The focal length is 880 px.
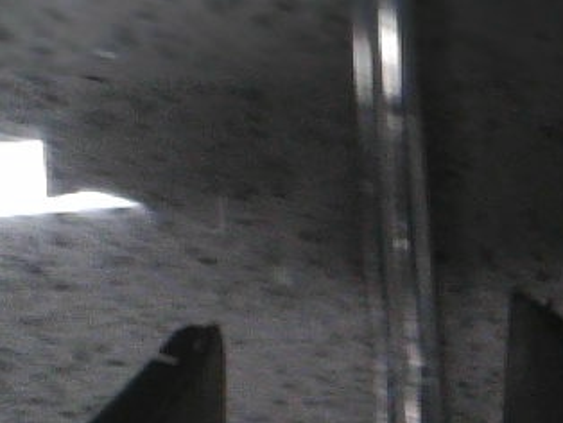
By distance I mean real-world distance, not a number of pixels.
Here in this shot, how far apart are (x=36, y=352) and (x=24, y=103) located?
4.7cm

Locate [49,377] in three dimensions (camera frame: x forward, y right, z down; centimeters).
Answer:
(17.4, -4.3, 3.1)

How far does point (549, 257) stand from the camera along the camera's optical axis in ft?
0.549

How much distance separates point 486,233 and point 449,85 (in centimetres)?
3.0

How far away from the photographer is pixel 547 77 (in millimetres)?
157

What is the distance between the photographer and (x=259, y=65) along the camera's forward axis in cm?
15.6

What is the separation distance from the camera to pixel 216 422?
4.25 inches

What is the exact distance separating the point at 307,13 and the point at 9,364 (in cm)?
8.6

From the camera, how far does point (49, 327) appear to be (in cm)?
17.1

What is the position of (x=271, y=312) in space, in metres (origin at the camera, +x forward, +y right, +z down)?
(0.170, -0.002, 0.019)

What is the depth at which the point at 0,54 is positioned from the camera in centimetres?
15.6

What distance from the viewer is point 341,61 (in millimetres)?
156

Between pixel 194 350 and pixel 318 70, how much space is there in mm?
67

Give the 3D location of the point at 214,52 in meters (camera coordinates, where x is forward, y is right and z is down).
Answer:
(0.156, -0.012, -0.028)

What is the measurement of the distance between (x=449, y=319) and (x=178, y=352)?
3.09 inches

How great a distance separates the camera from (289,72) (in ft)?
0.514

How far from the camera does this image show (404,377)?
0.174 metres

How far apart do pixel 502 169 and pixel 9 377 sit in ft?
0.329
